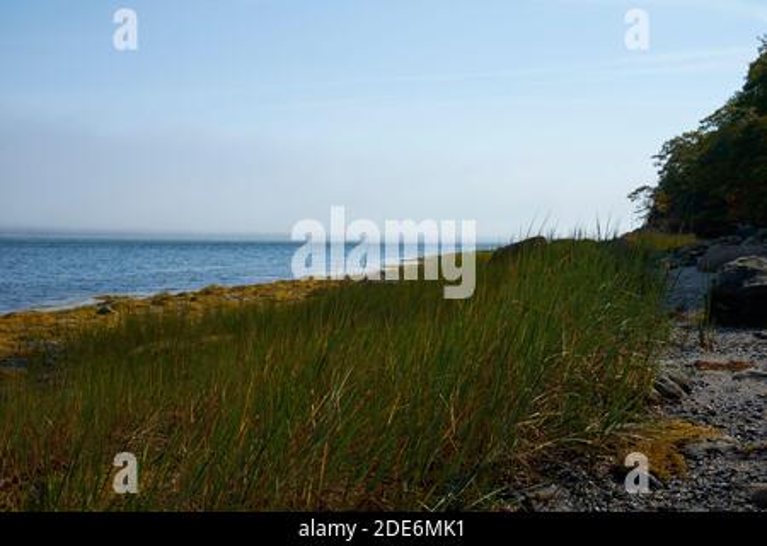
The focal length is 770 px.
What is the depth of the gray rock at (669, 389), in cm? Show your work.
Edges: (654, 379), (681, 399)
Actual span ~ 25.5 cm
Span in the image = sqrt((681 - 654)**2 + (399 - 379)**2) = 34 px
Distance = focal length * actual span / span in the image = 770 * 25.5 / 34 = 577.5 cm
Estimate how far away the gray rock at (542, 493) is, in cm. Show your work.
Edges: (527, 497), (559, 489)
Actual span ~ 17.0 cm
Span in the image = sqrt((559 - 527)**2 + (497 - 489)**2) = 33 px
Distance = focal length * actual span / span in the image = 770 * 17.0 / 33 = 396.7 cm
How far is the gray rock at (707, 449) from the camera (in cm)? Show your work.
Edges: (684, 453), (737, 442)
Actual span ~ 32.8 cm
Span in the image = sqrt((737 - 684)**2 + (453 - 442)**2) = 54 px
Distance = focal length * actual span / span in the image = 770 * 32.8 / 54 = 467.7 cm
